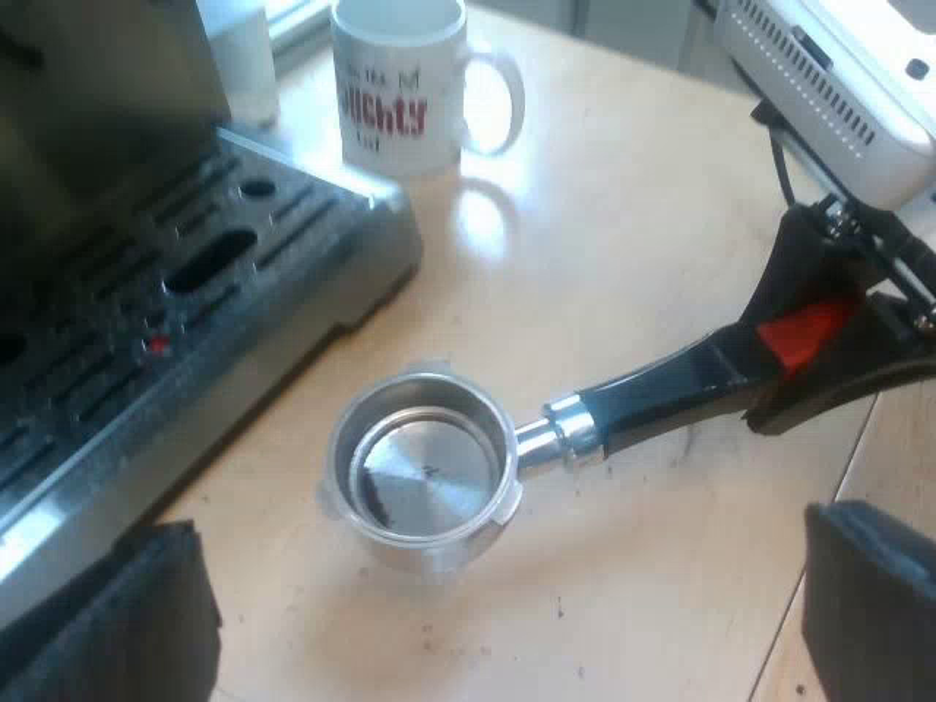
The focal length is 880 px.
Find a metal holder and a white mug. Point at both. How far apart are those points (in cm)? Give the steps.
Metal holder: pixel (578, 424), depth ≈ 30.9 cm
White mug: pixel (398, 88), depth ≈ 52.4 cm
Offset in the image plane ≈ 20.3 cm
Depth offset = 52.4 - 30.9 = 21.5 cm
Total distance = √(offset in the image plane² + depth offset²) = √(20.3² + 21.5²) = 29.6 cm
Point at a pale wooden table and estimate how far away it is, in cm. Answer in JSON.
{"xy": [628, 263], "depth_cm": 52.9}
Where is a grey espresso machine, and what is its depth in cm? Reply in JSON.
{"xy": [88, 110], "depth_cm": 43.0}
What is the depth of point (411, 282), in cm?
50.8
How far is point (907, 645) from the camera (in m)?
0.093
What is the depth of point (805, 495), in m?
0.422
